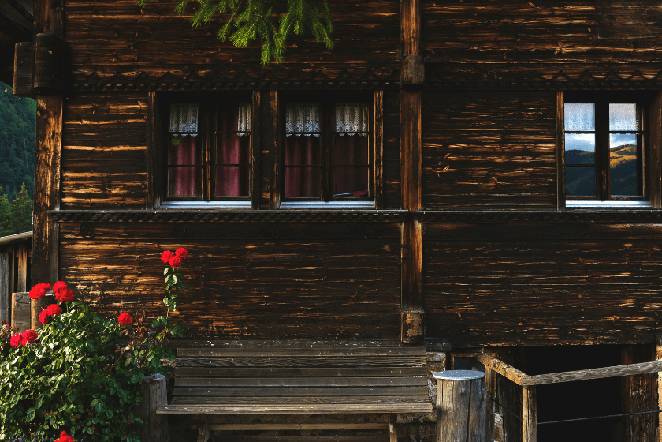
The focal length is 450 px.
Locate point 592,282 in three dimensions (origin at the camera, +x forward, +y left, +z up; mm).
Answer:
(5414, -3134, -742)

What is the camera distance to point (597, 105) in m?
5.73

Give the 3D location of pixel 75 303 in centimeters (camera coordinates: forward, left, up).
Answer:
(427, 242, -78)

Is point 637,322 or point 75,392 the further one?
point 637,322

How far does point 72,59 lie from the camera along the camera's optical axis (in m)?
5.39

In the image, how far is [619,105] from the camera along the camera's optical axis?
18.7 ft

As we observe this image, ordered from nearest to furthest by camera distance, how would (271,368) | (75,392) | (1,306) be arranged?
(75,392)
(271,368)
(1,306)

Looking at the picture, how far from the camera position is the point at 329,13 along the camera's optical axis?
167 inches

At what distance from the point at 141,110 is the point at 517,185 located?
15.1 ft

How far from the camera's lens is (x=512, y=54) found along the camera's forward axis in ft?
17.9

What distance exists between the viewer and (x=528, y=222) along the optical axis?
540cm

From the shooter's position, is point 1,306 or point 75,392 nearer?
point 75,392

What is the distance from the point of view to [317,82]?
17.7 feet

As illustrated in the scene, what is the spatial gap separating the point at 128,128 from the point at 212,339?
2.72 metres

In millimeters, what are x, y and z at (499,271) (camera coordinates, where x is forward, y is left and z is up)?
(5406, -2016, -609)

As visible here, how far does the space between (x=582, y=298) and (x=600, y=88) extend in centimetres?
254

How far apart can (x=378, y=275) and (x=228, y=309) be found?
5.97ft

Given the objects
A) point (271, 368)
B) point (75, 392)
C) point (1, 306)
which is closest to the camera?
point (75, 392)

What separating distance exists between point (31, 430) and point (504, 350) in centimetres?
499

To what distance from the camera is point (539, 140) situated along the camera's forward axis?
5.46 meters

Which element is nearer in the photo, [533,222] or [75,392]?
[75,392]

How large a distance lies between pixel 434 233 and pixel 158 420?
3.51 metres

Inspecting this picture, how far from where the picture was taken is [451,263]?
5395mm
